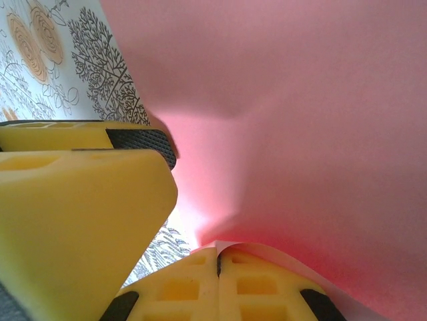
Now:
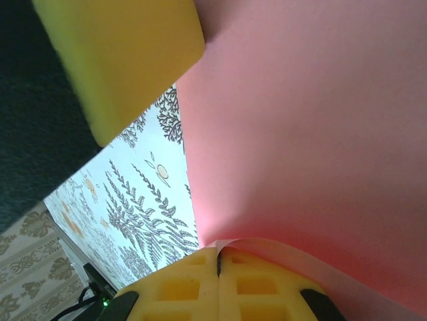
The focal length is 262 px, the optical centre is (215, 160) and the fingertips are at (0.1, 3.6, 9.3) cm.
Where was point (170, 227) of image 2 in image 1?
[167, 236]
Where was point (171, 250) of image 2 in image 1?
[172, 259]
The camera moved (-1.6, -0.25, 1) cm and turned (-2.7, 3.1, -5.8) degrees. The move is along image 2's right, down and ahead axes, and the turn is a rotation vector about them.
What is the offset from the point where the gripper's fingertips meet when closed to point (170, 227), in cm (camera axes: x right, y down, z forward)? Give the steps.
Match in image 1: (167, 236)
Lens distortion: small
With the camera's turn undone = (167, 236) rotated by (2.7, -3.1, 5.8) degrees = (146, 218)
Parallax in x = 146 - 170 = -24 px
Pixels from centre = 146 - 215 = -69 px
Depth = (focal length * move right - pixels from centre * move ahead) / parallax = (262 * (-1.6) - (-69) * 1) / (-24) = (-419.2 - (-69)) / (-24) = -350.2 / (-24) = 14.6 cm
Right of the camera = (x - centre x) * depth / focal length = (170 - 215) * 14.6 / 262 = -2.5 cm
Down from the camera = (y - centre y) * depth / focal length = (227 - 160) * 14.6 / 262 = 3.7 cm
Offset = (right, down, depth) - fingertips = (-2.5, 3.7, 14.6) - (0.1, 3.6, 9.3) = (-2.6, 0.1, 5.3) cm
Between the fingers? no
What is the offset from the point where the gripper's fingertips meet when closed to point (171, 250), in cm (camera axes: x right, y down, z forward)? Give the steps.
Match in image 1: (172, 259)
Lens distortion: small
With the camera's turn undone = (172, 259) rotated by (2.7, -3.1, 5.8) degrees = (149, 241)
Parallax in x = 149 - 171 = -22 px
Pixels from centre = 149 - 215 = -66 px
Depth = (focal length * move right - pixels from centre * move ahead) / parallax = (262 * (-1.6) - (-66) * 1) / (-22) = (-419.2 - (-66)) / (-22) = -353.2 / (-22) = 16.1 cm
Right of the camera = (x - centre x) * depth / focal length = (171 - 215) * 16.1 / 262 = -2.7 cm
Down from the camera = (y - centre y) * depth / focal length = (250 - 160) * 16.1 / 262 = 5.5 cm
Offset = (right, down, depth) - fingertips = (-2.7, 5.5, 16.1) - (0.1, 3.6, 9.3) = (-2.8, 1.9, 6.8) cm
Between the fingers? no
